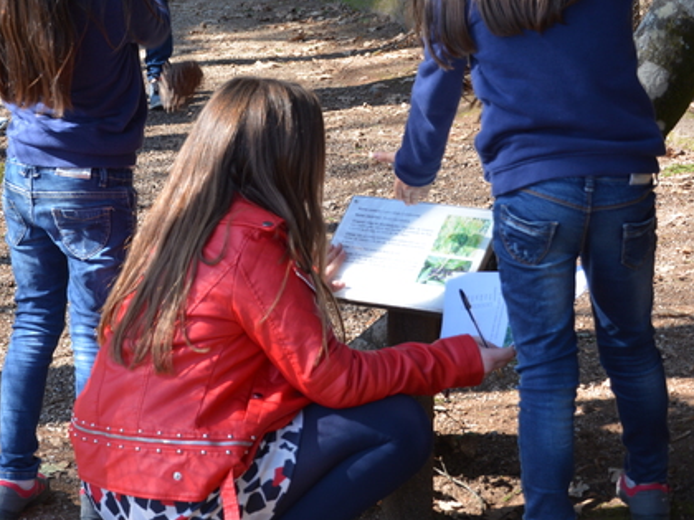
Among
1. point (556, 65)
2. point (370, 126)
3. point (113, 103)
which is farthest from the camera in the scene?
point (370, 126)

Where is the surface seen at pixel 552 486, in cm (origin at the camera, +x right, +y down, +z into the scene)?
(42, 46, 258)

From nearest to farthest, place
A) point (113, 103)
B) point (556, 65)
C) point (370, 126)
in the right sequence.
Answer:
point (556, 65), point (113, 103), point (370, 126)

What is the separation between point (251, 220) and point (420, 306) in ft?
1.56

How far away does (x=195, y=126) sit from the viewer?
2644mm

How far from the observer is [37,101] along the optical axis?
9.76ft

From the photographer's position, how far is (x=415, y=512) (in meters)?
3.19

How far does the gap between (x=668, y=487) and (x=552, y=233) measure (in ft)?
2.67

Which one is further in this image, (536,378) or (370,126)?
(370,126)

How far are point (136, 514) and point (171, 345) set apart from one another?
15.6 inches

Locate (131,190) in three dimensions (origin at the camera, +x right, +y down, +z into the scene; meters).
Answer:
(-0.55, -0.18, 3.11)

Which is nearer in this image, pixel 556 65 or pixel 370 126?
pixel 556 65

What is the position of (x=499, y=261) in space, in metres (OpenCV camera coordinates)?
(0.32, 0.00, 2.64)

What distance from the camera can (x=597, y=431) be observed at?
11.9 ft

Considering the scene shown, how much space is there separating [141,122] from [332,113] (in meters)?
4.20

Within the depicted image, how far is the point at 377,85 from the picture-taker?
782 cm

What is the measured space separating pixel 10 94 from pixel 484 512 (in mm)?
1644

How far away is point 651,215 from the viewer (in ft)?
8.47

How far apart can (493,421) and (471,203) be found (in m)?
1.88

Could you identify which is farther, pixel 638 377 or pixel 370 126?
pixel 370 126

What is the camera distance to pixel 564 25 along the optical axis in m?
2.48

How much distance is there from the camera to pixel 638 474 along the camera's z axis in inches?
115

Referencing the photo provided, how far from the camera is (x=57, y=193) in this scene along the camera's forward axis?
2993 millimetres
